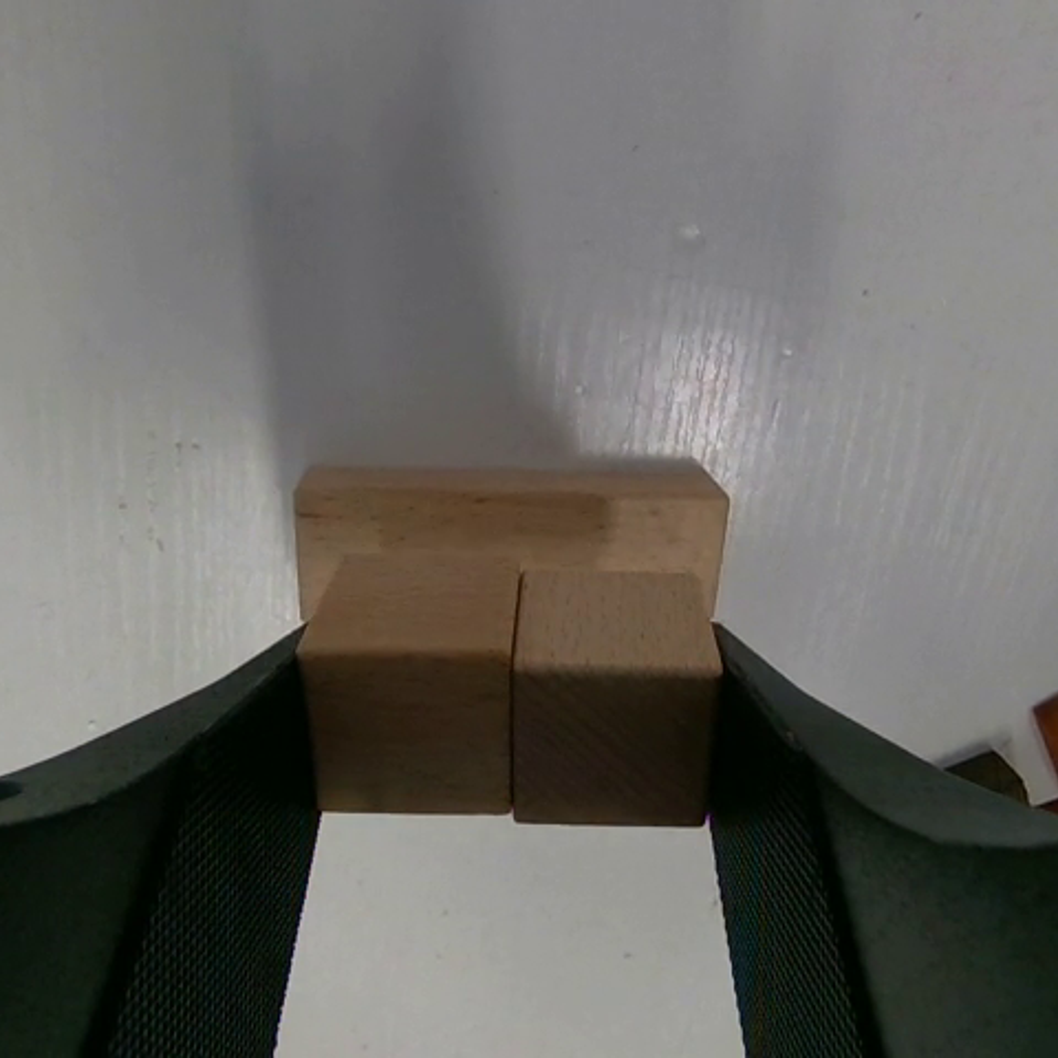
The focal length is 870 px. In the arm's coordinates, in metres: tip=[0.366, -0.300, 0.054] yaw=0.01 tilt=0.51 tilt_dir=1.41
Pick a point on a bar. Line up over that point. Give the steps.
Bar: pixel (510, 525)
Spot straight below the gripper: (517, 637)
Gap right in the picture ≈ 0.000 m
Gap up in the picture ≈ 0.009 m
Picture right, in the arm's axes = (cos(yaw), sin(yaw)) = (cos(0.01), sin(0.01)) = (1.000, 0.010)
Picture up, in the arm's axes = (-sin(yaw), cos(yaw)) = (-0.010, 1.000)
Move = gap right × picture right + gap up × picture up = 0.000 × (1.000, 0.010) + 0.009 × (-0.010, 1.000) = (0.000, 0.009) m
New position = tip + move = (0.366, -0.300) + (0.000, 0.009) = (0.366, -0.291) m
Distance to move = √(0.000² + 0.009²) = 0.009 m
Lined up before moving (within 0.02 m)? 0.009 < 0.02, so yes
